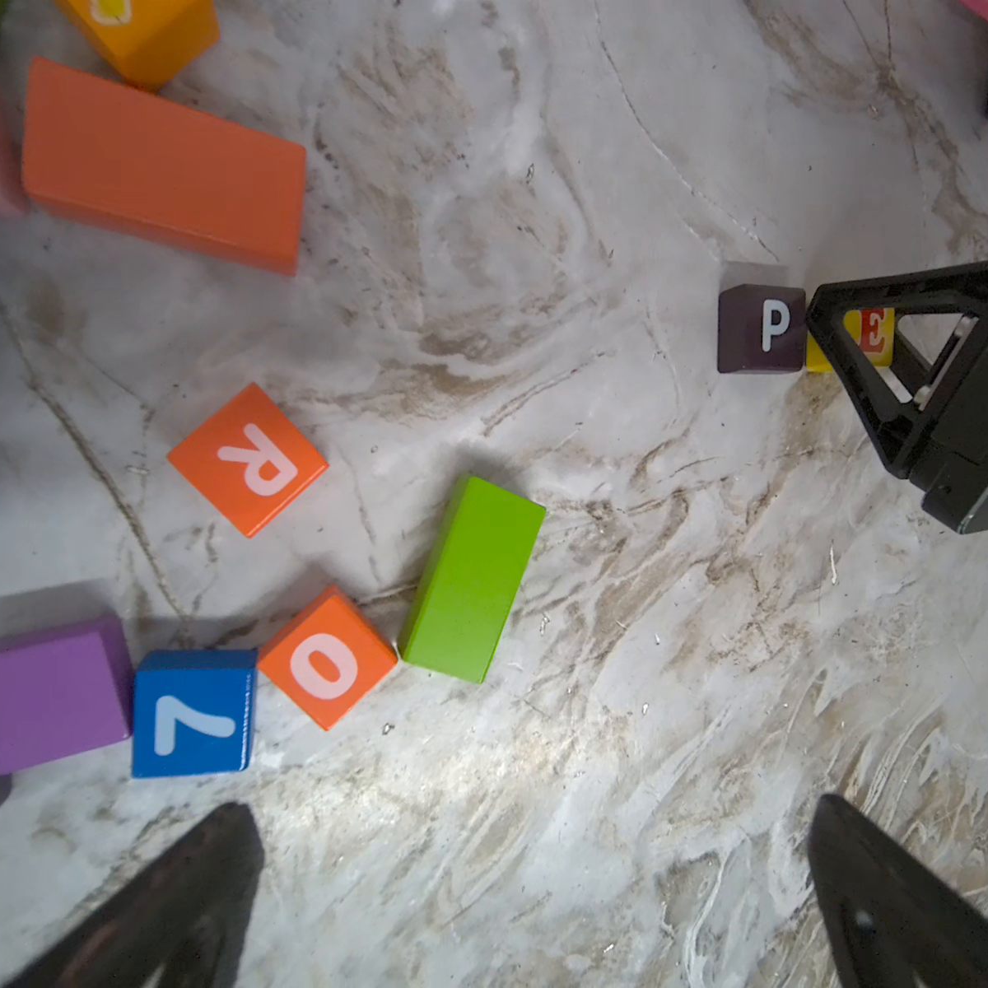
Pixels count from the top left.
If the plain green bar at (479, 561) were nudged slightly to the left from the camera's view, would the plain green bar at (479, 561) and the purple block at (45, 681) end up further apart or closer together? closer together
Reading the picture like a line of English text, which of the purple block at (45, 681) or the plain green bar at (479, 561) would you reach last? the plain green bar
